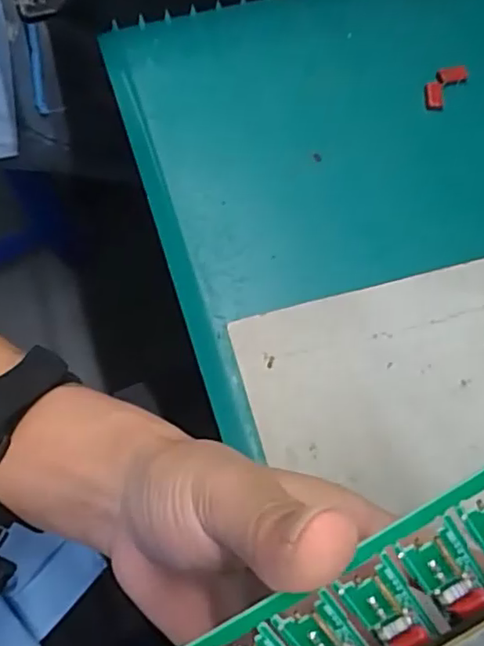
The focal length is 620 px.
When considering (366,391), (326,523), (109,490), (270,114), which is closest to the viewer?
(326,523)

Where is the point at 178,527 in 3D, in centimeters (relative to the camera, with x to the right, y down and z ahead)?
(-1.9, 6.1, 18.8)

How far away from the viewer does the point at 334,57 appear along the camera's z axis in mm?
360

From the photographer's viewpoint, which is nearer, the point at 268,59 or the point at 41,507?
the point at 41,507

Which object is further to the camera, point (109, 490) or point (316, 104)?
point (316, 104)

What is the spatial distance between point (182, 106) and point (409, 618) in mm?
276

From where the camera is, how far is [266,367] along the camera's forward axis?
293mm

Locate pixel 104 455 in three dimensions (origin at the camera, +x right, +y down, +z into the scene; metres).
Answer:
(-0.052, 0.050, 0.235)

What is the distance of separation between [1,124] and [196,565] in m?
0.536

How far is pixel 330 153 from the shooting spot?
337 mm

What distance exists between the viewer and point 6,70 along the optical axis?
584mm

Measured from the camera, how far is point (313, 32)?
0.365 m

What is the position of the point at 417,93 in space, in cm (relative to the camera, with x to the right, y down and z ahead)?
(10.0, -13.1, 35.4)

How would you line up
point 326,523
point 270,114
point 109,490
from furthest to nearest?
point 270,114, point 109,490, point 326,523

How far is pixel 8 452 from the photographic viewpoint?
24.9 cm

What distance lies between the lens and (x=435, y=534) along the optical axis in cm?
14.6

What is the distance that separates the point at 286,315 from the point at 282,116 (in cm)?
12.0

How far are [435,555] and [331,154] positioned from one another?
9.40 inches

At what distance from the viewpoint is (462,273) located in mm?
316

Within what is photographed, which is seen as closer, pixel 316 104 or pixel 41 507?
pixel 41 507

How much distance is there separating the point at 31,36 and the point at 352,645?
0.575 meters

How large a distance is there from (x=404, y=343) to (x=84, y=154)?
528 millimetres

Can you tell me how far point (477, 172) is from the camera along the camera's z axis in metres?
0.337
